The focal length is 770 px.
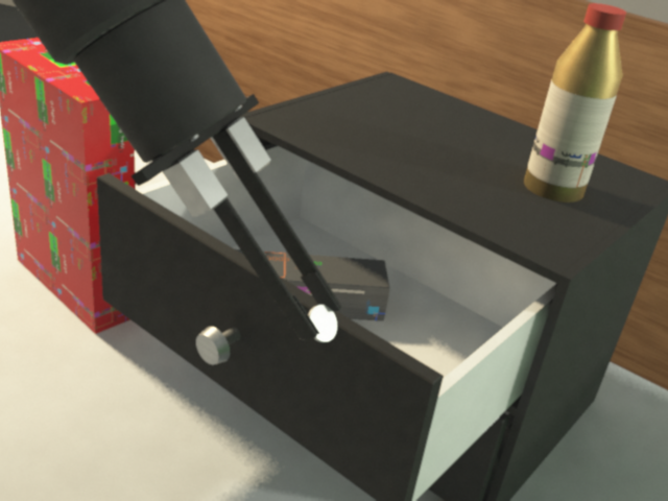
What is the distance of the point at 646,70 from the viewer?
1.119 m

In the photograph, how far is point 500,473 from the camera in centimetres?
66.9

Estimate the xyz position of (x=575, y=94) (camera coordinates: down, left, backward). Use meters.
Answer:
(-0.127, -0.197, -0.616)

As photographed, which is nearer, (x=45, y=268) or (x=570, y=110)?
(x=570, y=110)

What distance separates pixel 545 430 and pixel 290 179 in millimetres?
360

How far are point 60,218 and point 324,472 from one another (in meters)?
0.393

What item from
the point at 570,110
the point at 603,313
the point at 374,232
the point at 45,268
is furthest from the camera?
the point at 45,268

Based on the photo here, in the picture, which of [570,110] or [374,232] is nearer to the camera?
[570,110]

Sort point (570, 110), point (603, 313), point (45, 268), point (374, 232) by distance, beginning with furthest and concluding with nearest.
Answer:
point (45, 268)
point (374, 232)
point (603, 313)
point (570, 110)

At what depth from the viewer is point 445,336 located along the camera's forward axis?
699 mm

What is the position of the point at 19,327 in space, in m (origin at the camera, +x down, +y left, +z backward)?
(0.085, 0.350, -0.867)

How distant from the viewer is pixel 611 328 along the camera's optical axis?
2.494 feet

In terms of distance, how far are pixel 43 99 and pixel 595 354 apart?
1.996 ft

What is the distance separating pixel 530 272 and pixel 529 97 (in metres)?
0.648

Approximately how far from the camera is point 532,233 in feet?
2.002

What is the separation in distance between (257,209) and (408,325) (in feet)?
0.663

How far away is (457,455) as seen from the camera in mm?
575

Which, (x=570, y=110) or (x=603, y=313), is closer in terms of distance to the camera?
(x=570, y=110)

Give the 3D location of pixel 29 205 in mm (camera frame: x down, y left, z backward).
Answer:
(-52, 347, -890)

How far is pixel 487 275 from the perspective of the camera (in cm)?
71.2

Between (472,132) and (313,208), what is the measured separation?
0.189 meters

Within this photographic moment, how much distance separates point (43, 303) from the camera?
90.8cm

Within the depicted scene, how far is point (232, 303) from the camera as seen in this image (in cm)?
56.4
